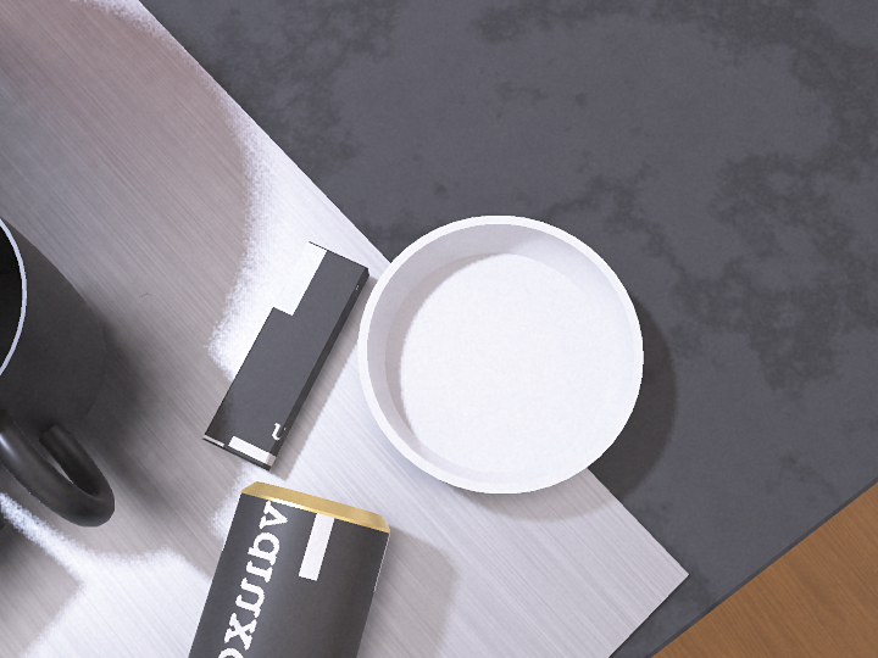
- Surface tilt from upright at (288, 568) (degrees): 88
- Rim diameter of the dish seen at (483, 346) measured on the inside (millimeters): 97
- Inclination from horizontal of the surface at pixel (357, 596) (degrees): 59
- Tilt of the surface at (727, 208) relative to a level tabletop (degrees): 0
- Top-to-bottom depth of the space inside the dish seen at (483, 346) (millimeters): 17
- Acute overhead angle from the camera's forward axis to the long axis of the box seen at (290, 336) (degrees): 24
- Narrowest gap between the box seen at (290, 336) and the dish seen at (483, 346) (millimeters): 11
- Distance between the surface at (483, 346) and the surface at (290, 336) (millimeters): 74
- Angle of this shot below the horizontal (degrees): 76
